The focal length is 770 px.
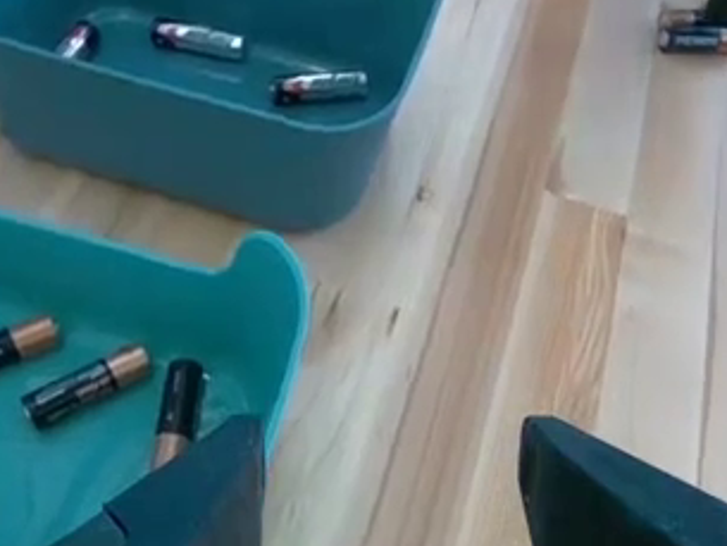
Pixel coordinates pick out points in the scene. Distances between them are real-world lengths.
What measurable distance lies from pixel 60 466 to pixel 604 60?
379mm

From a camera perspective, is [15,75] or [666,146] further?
[666,146]

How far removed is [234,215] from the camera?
36.1 cm

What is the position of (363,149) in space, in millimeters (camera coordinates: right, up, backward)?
(-1, 49, -315)

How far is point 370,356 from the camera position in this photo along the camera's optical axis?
32.8cm

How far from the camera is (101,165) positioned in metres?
0.352

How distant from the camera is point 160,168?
340 millimetres

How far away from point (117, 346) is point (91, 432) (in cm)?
3.8

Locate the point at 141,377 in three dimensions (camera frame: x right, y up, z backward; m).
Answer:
(-0.088, -0.041, -0.299)

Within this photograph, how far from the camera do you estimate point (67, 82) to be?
306mm

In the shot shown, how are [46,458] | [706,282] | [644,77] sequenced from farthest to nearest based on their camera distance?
1. [644,77]
2. [706,282]
3. [46,458]

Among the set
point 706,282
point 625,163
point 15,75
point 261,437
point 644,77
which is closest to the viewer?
point 261,437

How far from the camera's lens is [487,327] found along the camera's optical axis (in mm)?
345

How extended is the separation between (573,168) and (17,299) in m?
0.280

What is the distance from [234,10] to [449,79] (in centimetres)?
12.4

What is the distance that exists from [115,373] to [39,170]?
5.03 inches

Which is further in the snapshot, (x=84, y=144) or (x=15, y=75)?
(x=84, y=144)

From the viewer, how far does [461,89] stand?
441 millimetres

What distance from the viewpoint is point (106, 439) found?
11.16 inches

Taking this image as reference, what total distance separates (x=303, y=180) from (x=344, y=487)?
126mm

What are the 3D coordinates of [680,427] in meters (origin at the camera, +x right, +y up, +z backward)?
(0.133, -0.066, -0.328)

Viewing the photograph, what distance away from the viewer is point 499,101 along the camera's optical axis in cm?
44.0

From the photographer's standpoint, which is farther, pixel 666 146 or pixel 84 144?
pixel 666 146
